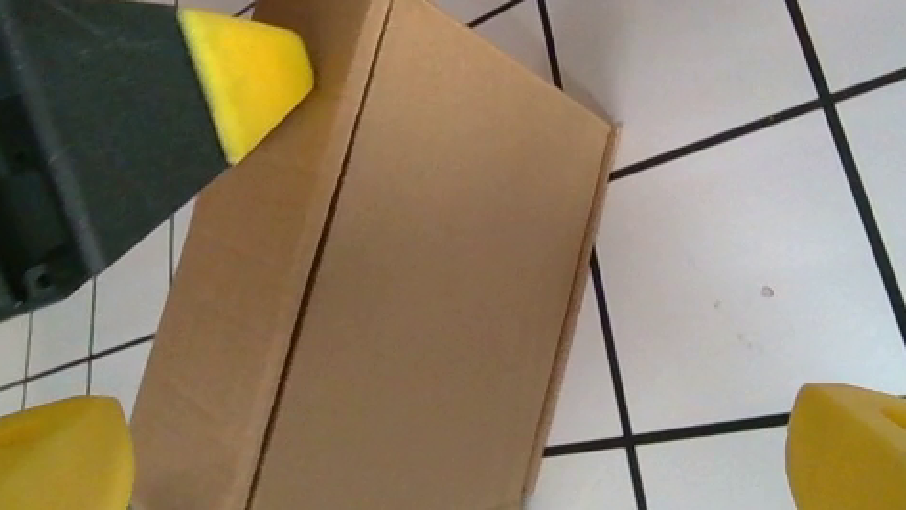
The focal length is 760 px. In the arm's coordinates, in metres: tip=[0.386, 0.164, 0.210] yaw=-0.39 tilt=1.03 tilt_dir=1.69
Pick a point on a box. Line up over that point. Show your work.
Box: at (359, 355)
Spot straight below the gripper: (852, 441)
Gap right in the picture ≈ -0.084 m
Gap up in the picture ≈ 0.023 m
Picture right, in the arm's axes = (cos(yaw), sin(yaw)) = (cos(-0.39), sin(-0.39)) = (0.925, -0.380)
Picture up, in the arm's axes = (-sin(yaw), cos(yaw)) = (0.380, 0.925)
Move = gap right × picture right + gap up × picture up = -0.084 × (0.925, -0.380) + 0.023 × (0.380, 0.925) = (-0.069, 0.053) m
Goal = tip + move = (0.386, 0.164) + (-0.069, 0.053) = (0.317, 0.217) m
Distance to move = √((-0.069)² + 0.053²) = 0.087 m
Lined up already (within 0.02 m)? 0.087 ≥ 0.02, so no
